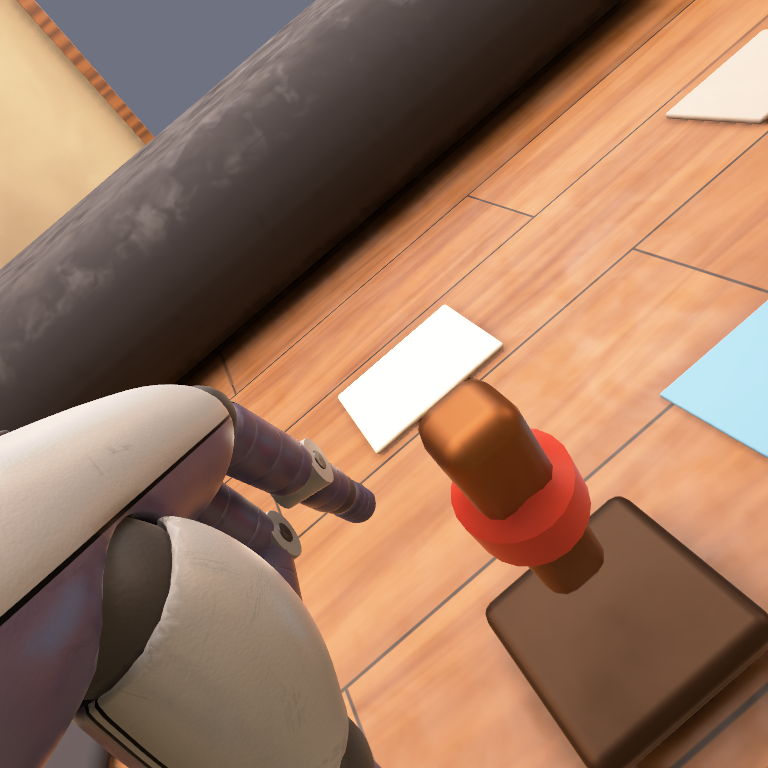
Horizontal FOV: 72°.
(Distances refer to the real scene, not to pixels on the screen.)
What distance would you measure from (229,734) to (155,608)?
0.021 m

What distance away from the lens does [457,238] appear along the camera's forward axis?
23.40 inches

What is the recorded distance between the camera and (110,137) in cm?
237.2

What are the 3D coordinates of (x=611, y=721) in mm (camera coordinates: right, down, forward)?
(95, 141, 221)

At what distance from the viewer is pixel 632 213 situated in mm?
464

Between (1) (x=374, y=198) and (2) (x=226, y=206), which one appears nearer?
(2) (x=226, y=206)

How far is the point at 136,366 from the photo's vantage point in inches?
25.40

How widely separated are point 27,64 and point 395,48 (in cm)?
231.3

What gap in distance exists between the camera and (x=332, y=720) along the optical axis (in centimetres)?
8.7

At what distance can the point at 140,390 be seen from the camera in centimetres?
11.1

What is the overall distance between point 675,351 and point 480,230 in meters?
0.282

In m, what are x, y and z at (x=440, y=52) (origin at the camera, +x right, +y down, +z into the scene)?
(0.066, -0.387, 0.619)

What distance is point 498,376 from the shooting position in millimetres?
427

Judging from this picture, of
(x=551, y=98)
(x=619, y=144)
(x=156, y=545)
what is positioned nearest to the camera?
(x=156, y=545)

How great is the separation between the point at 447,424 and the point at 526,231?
44.4 centimetres

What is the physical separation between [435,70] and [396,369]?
0.380 m

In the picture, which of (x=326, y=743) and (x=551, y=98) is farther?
(x=551, y=98)

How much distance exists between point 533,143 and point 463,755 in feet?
2.031

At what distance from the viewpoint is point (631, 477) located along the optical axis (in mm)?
317

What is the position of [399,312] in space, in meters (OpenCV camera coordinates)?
(0.016, -0.076, 0.563)

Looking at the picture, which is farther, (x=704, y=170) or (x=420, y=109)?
(x=420, y=109)

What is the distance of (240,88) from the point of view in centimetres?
66.1

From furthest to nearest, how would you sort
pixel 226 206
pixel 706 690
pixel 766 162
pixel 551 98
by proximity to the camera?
pixel 551 98
pixel 226 206
pixel 766 162
pixel 706 690
